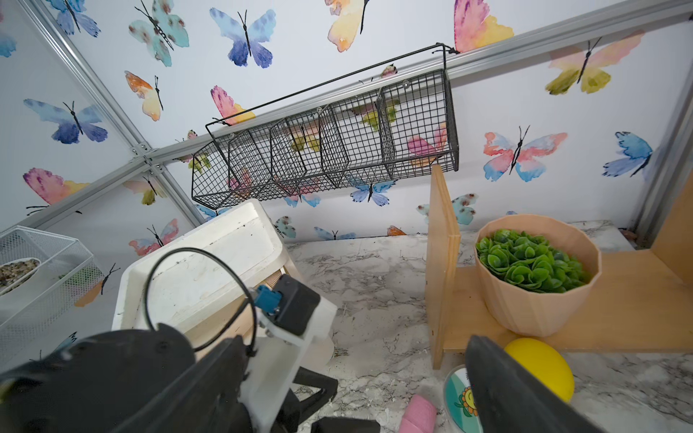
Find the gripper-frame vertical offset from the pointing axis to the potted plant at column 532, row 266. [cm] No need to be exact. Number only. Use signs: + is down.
10

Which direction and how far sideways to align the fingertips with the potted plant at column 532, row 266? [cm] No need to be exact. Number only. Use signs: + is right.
23

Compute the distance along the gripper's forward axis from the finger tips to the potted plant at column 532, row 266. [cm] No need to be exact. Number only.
18

